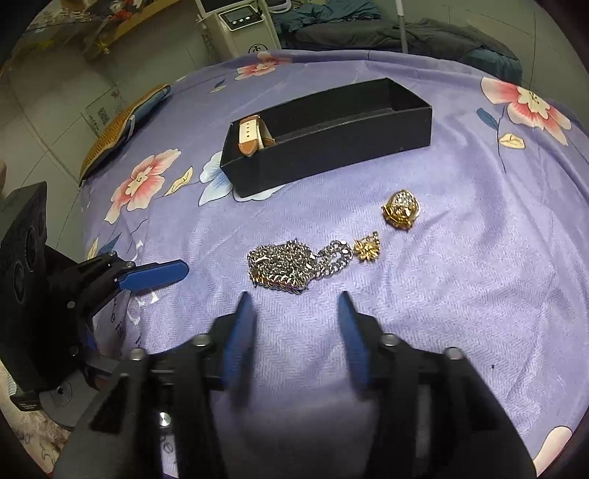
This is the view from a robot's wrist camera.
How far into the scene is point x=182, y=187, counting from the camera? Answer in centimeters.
It's about 25.5 centimeters away.
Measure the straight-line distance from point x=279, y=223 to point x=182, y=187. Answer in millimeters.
About 160 millimeters.
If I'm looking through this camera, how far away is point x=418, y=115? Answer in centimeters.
It's roughly 15.2 centimeters from the lens.
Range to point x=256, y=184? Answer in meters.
0.202 meters.
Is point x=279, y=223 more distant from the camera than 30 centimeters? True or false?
false
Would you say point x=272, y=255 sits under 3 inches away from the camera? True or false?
false
